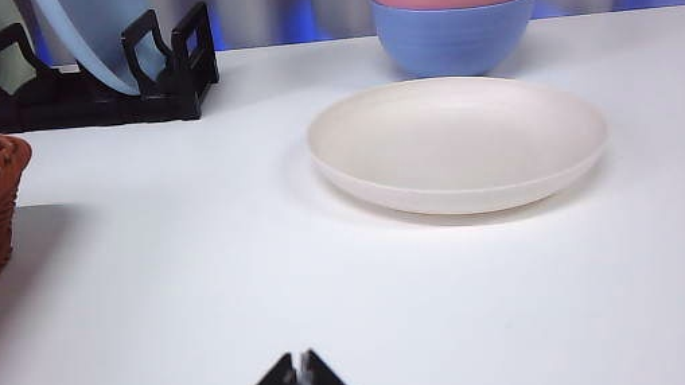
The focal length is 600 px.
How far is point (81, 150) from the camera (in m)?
0.53
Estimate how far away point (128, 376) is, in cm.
28.8
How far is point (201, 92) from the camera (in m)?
0.60
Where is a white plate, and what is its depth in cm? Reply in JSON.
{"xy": [446, 146], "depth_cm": 45.1}
